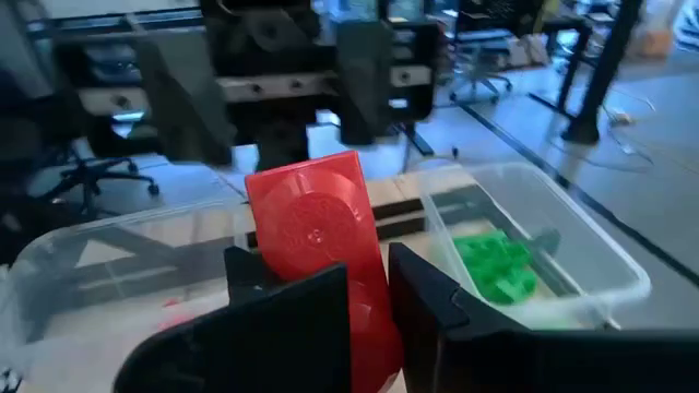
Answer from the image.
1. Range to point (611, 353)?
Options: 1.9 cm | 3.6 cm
3.6 cm
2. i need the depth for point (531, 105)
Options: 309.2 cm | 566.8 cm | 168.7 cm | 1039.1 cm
309.2 cm
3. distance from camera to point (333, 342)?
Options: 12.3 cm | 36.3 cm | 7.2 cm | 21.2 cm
7.2 cm
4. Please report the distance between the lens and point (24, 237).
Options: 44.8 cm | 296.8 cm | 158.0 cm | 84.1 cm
44.8 cm
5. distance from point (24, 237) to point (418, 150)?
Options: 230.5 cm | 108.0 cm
230.5 cm
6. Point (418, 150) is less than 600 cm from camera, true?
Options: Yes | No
Yes
